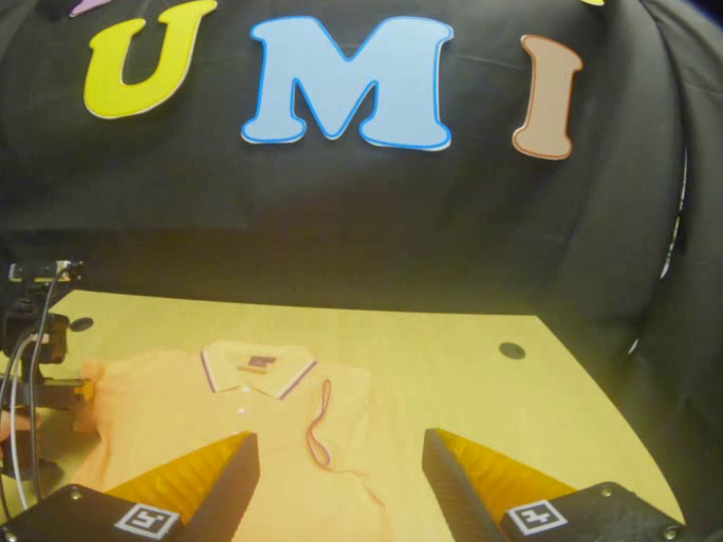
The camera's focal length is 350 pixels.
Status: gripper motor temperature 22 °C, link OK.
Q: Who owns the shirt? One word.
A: Unknown
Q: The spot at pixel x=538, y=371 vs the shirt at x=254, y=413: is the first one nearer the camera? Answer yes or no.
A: No.
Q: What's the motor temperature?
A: It's 22 °C.
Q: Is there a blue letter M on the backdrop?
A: Yes, a blue letter M is on the dark backdrop.
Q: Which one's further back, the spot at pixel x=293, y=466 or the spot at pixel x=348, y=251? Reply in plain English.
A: In terms of distance to the camera, between the spot at pixel x=293, y=466 and the spot at pixel x=348, y=251 the larger belongs to the spot at pixel x=348, y=251.
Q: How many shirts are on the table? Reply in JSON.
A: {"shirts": 1}
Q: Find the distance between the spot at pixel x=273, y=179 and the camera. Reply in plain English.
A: The camera is separated from the spot at pixel x=273, y=179 by 54.6 centimeters.
